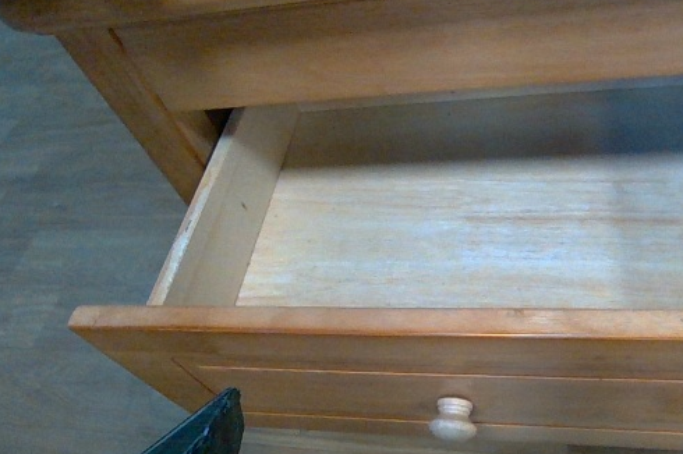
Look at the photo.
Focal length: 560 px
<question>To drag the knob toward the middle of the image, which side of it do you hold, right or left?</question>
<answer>left</answer>
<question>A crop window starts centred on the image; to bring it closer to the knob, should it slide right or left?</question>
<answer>right</answer>
